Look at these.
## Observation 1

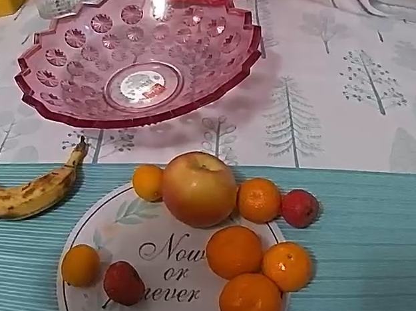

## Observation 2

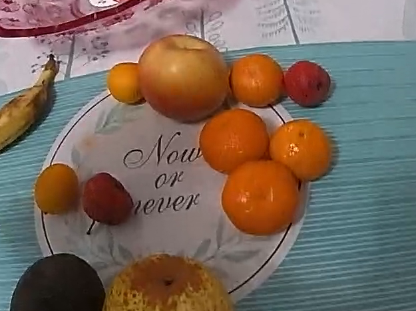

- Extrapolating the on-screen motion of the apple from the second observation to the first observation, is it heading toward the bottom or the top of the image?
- the bottom
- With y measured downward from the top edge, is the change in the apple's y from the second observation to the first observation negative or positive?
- positive
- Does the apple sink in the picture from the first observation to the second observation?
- no
